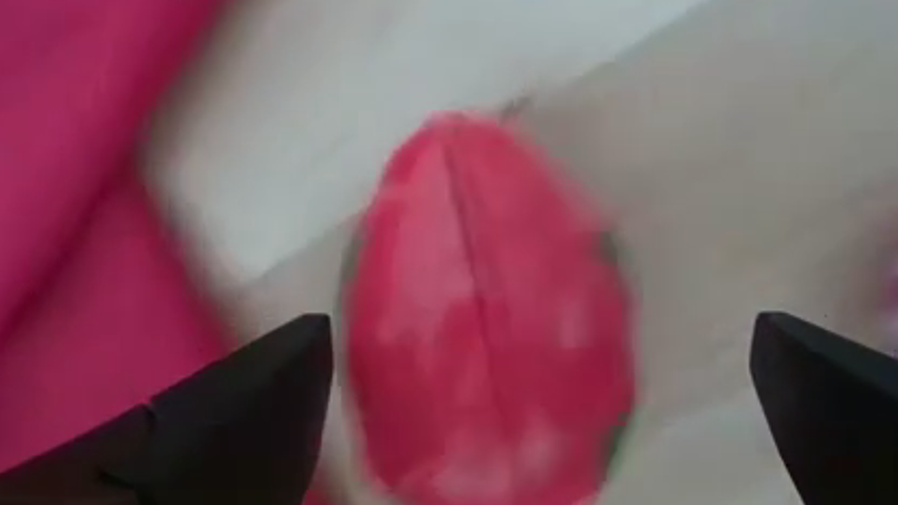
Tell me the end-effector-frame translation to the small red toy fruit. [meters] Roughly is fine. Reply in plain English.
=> You'd move 0.01 m left, 0.01 m up and 0.01 m back.
